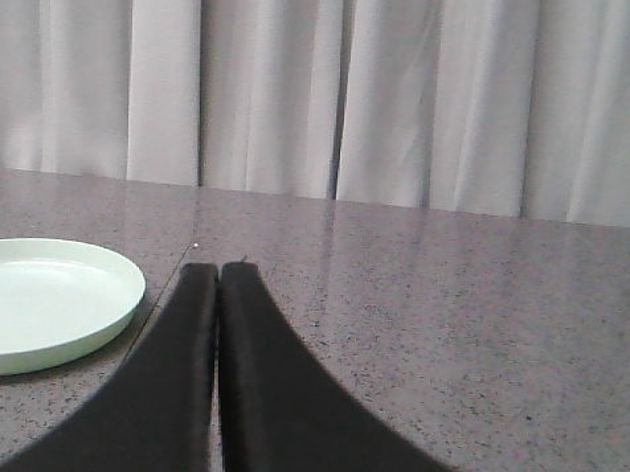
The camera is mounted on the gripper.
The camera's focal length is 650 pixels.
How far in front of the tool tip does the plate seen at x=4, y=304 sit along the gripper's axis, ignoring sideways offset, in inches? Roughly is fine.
12 inches.

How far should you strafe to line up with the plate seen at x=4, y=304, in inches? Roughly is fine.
6 inches left.

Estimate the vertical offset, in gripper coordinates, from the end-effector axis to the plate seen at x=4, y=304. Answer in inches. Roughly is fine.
8 inches down.

